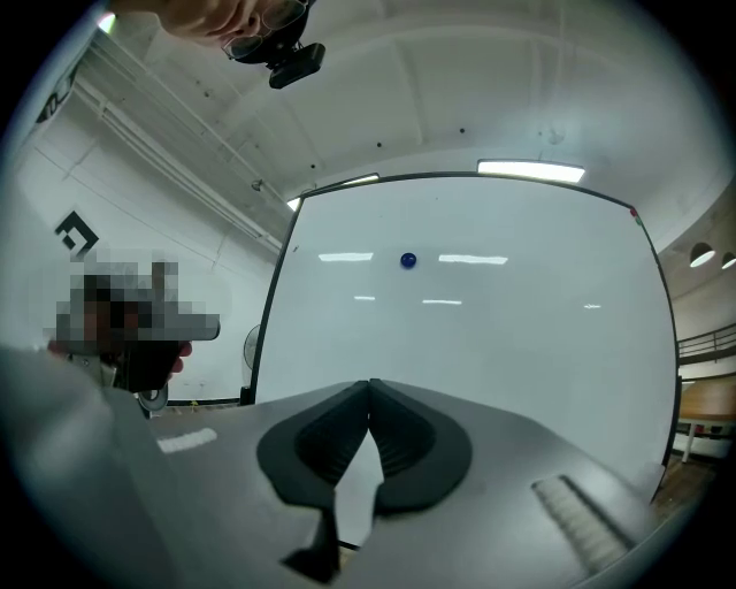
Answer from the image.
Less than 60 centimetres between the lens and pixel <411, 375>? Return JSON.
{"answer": true}
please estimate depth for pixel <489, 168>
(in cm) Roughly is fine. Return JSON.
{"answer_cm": 119}
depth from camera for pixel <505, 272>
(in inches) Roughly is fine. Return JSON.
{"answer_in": 11}
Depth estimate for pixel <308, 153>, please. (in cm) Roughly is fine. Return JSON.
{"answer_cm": 200}
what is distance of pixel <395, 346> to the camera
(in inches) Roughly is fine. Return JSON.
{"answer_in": 11}
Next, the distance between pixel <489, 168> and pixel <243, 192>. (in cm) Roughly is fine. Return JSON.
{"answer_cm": 318}
